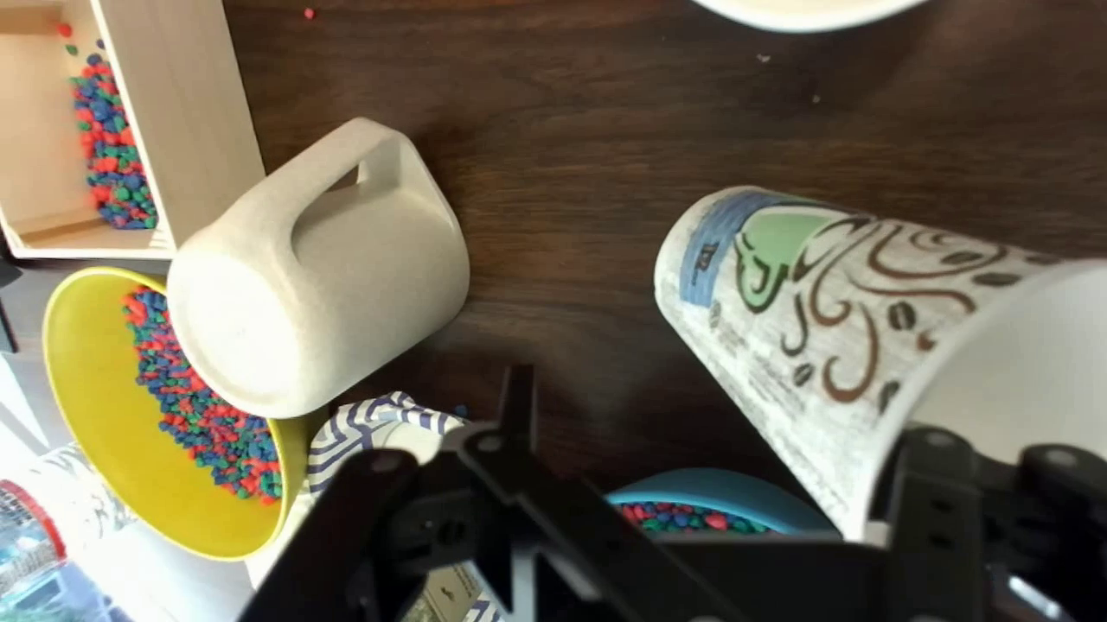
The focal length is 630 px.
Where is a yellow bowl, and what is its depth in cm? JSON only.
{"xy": [94, 371], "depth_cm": 38.3}
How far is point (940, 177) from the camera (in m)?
0.215
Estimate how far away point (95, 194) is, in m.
0.378
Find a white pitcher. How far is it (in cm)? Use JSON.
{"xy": [380, 251], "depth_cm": 25.8}
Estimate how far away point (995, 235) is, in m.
0.215
